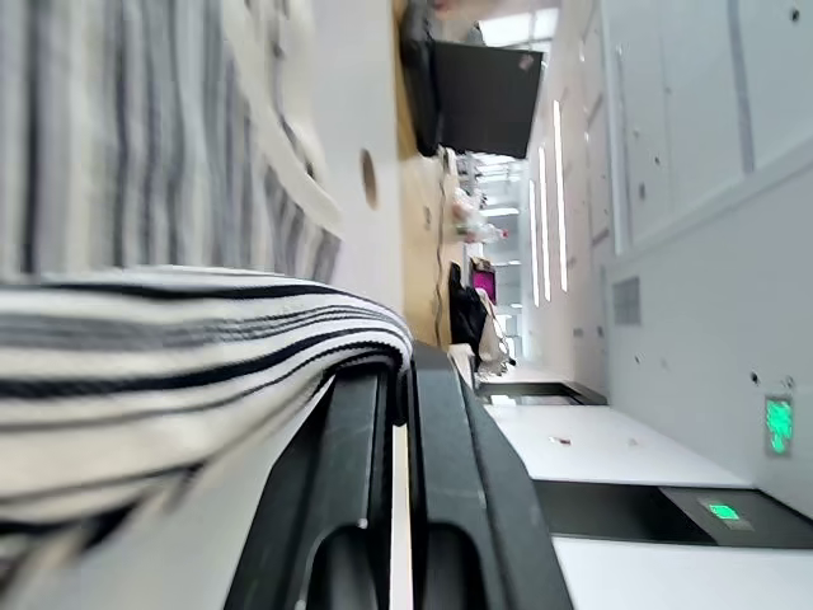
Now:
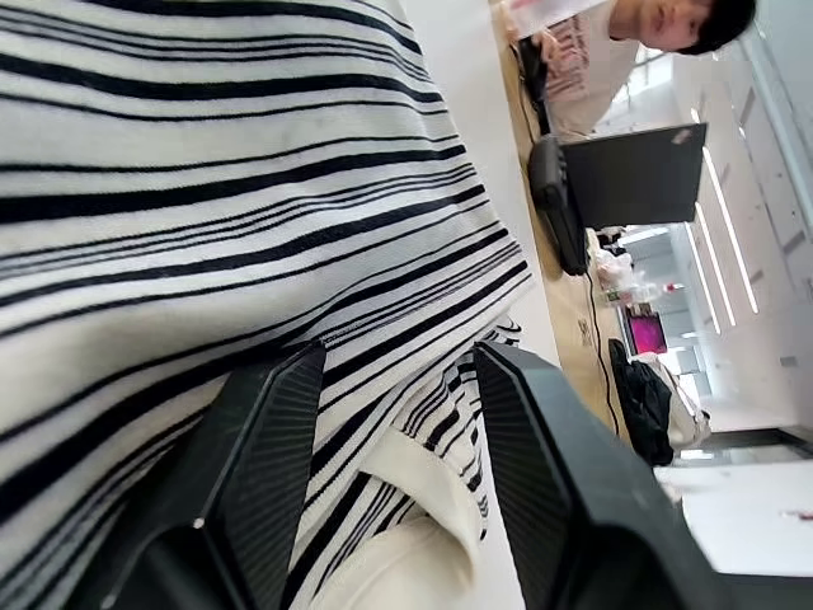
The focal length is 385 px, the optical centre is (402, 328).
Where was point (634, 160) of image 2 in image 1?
[491, 81]
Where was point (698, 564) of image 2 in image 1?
on the gripper
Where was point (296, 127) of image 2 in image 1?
out of view
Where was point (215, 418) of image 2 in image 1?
on the gripper
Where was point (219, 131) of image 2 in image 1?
out of view
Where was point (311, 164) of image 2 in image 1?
out of view
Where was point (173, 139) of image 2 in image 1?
out of view
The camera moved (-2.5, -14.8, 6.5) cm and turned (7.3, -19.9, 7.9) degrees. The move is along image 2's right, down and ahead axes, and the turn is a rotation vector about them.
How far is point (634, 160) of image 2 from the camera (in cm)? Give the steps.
Same point in image 1: (491, 81)
Lens distortion: small
With the camera's turn undone = (491, 81) rotated by (-7.3, 19.9, -7.9) degrees = (600, 99)
Shift in y = 99 - 160 = -61 px
Pixels from centre = 99 - 328 = -229 px
Depth = (focal length × move down - pixels from centre × move ahead) / shift = (385 × (-14.8) - (-229) × 6.5) / (-61) = (-5698 - (-1488.5)) / (-61) = -4209.5 / (-61) = 69.0 cm
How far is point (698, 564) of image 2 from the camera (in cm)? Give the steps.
Same point in image 1: it moves with the camera, so can't triangulate
Depth ≈ 4.7 cm
